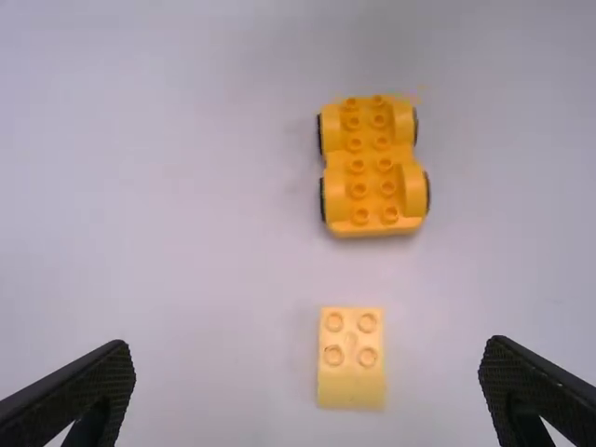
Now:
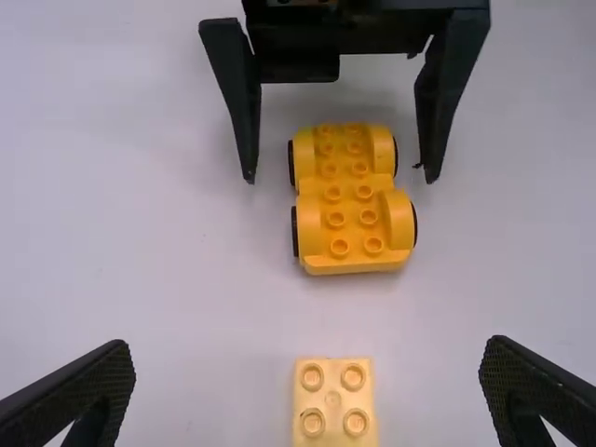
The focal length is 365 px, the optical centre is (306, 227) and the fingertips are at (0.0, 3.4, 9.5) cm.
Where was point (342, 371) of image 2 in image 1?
[359, 317]
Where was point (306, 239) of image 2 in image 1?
[332, 208]
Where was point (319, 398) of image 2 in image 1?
[340, 337]
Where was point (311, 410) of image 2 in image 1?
[333, 346]
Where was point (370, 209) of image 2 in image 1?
[389, 180]
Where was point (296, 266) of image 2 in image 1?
[323, 229]
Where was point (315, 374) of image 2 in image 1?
[336, 319]
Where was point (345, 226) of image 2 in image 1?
[367, 196]
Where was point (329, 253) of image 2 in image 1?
[352, 221]
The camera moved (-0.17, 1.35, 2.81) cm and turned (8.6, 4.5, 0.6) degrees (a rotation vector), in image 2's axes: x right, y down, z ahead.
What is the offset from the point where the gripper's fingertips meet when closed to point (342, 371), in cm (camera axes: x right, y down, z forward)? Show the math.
Match in image 1: (359, 317)
Lens distortion: small
Without the rotation = (359, 317) rotated by (-8.6, -4.5, -0.6) degrees = (333, 376)
Parallax in x = 333 - 342 = -9 px, too small to triangulate
Estimated depth ≈ 14.1 cm
Right of the camera = (x - centre x) · depth / focal length = (342 - 306) · 14.1 / 365 = 1.4 cm
Down from the camera = (y - centre y) · depth / focal length = (371 - 227) · 14.1 / 365 = 5.6 cm
From the fingertips = (right, down, depth) - fingertips = (1.4, 5.6, 14.1) - (0.0, 3.4, 9.5) = (1.4, 2.2, 4.6) cm
Would closing now pinch that exact spot? no
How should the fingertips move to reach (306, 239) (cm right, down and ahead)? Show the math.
Match in image 1: (332, 208)
Lens distortion: small
Without the rotation = (332, 208) rotated by (-8.6, -4.5, -0.6) degrees = (303, 263)
Parallax in y = 263 - 239 = 24 px
Pixels from centre = 263 - 227 = 36 px
Depth = (focal length · move down - pixels from centre · move ahead) / parallax = (365 · 1.35 - 36 · 2.81) / 24 = (492.75 - 101.16) / 24 = 391.59 / 24 = 16.3 cm
Right of the camera = (x - centre x) · depth / focal length = (306 - 306) · 16.3 / 365 = 0.0 cm
Down from the camera = (y - centre y) · depth / focal length = (239 - 227) · 16.3 / 365 = 0.5 cm
From the fingertips = (right, down, depth) - fingertips = (0.0, 0.5, 16.3) - (0.0, 3.4, 9.5) = (0.0, -2.9, 6.8) cm
Would closing now pinch that exact spot? no
